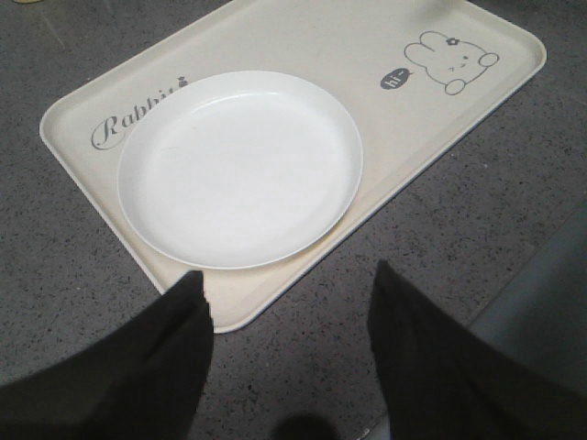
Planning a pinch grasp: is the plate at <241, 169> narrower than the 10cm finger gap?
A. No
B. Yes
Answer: A
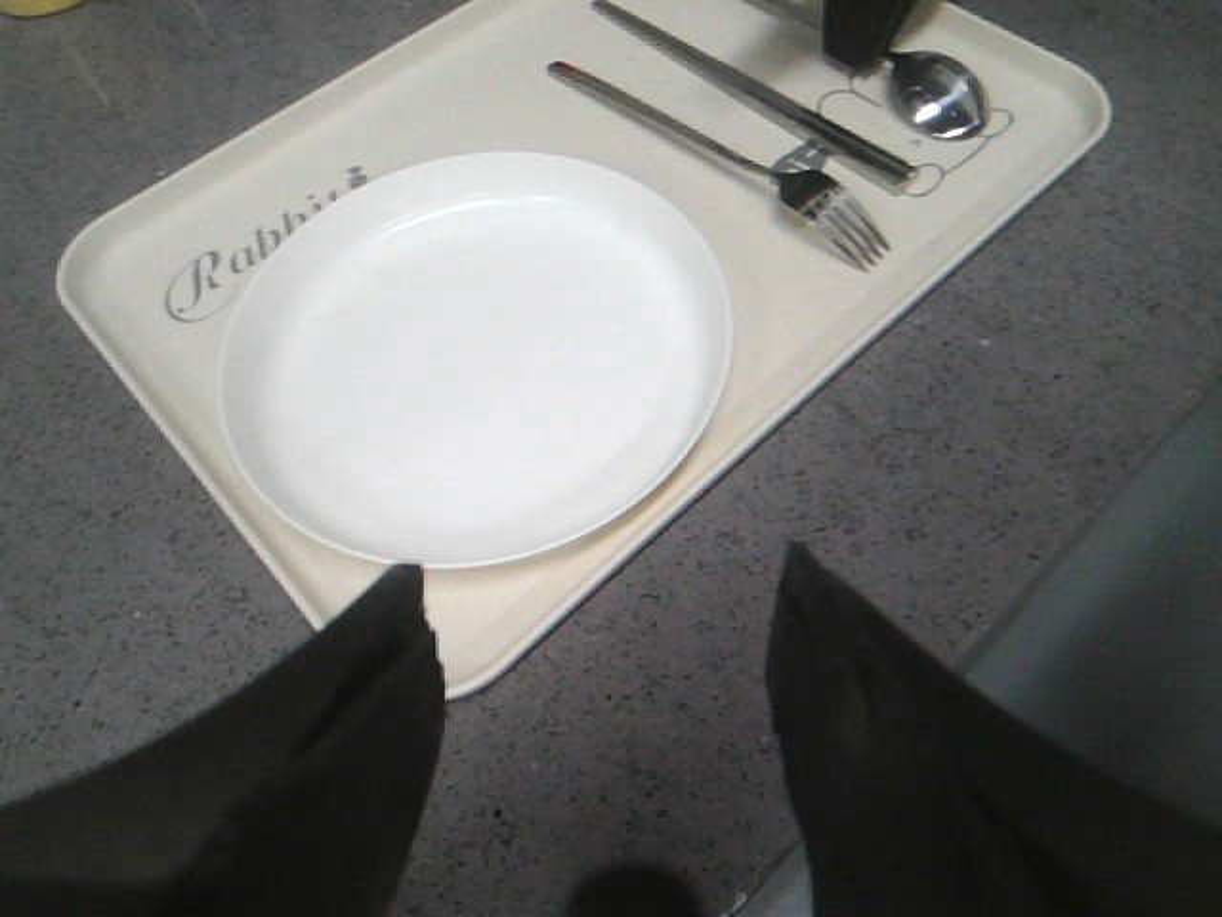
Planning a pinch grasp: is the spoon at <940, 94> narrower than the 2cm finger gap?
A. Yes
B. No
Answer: B
